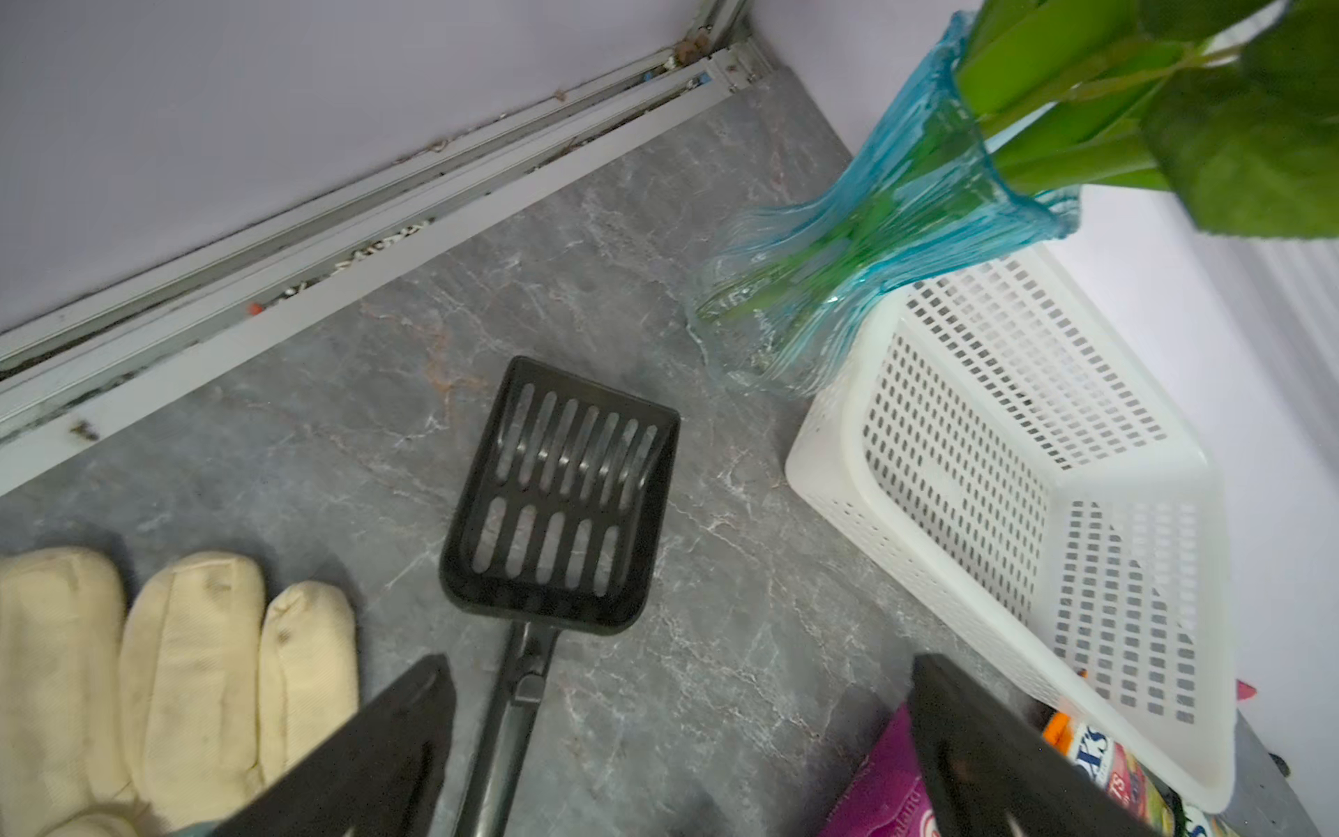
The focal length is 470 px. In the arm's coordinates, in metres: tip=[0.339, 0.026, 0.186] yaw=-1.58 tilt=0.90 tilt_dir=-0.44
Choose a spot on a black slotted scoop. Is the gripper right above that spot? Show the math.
Black slotted scoop: at (560, 513)
Where the gripper would land: (530, 622)
Offset right in the picture ≈ 0.016 m
Offset up in the picture ≈ 0.050 m
Picture right, in the arm's axes = (cos(yaw), sin(yaw)) = (cos(-1.58), sin(-1.58)) = (-0.009, -1.000)
Picture up, in the arm's axes = (-sin(yaw), cos(yaw)) = (1.000, -0.009)
Move = offset right × picture right + offset up × picture up = 0.016 × (-0.009, -1.000) + 0.050 × (1.000, -0.009) = (0.050, -0.016) m
Target = tip + move = (0.339, 0.026) + (0.050, -0.016) = (0.389, 0.010) m
Distance to move = √(0.050² + (-0.016)²) = 0.052 m
Lined up (within 0.02 m)? 0.052 ≥ 0.02, so no
